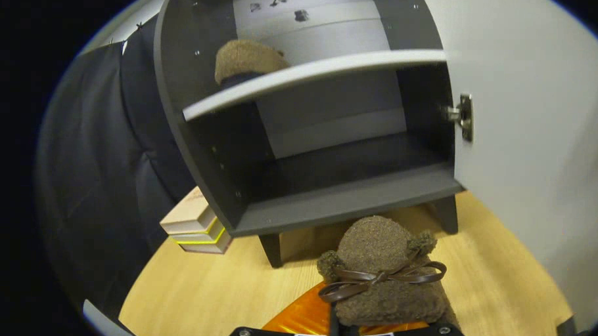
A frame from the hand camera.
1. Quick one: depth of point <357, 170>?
34.0 cm.
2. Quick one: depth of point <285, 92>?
46.2 cm.
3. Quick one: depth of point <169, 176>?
88.3 cm.
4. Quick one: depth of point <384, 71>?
41.5 cm.
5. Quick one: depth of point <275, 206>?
31.2 cm.
